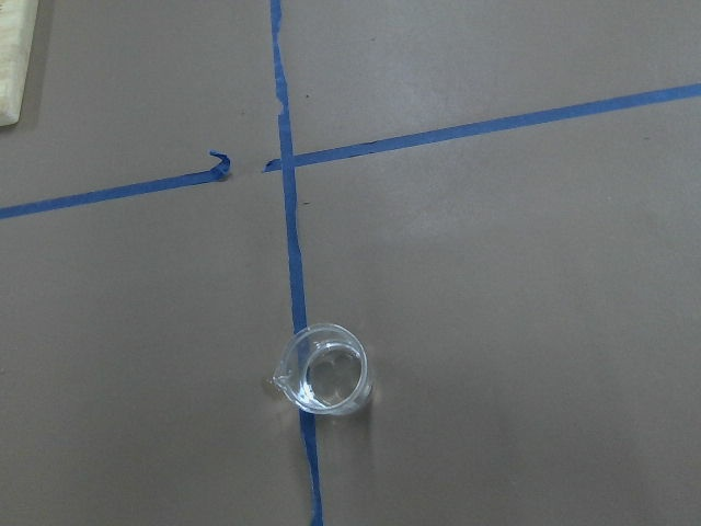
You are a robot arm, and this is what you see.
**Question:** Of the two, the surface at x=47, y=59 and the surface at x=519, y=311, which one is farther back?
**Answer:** surface at x=47, y=59

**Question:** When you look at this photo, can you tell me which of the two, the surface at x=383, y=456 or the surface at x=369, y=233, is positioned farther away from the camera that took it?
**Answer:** surface at x=369, y=233

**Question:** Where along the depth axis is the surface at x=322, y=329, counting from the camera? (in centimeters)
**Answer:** 34.9

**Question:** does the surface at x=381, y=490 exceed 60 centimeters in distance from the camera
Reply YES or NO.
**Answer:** NO.

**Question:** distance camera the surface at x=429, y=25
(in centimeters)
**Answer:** 42.1

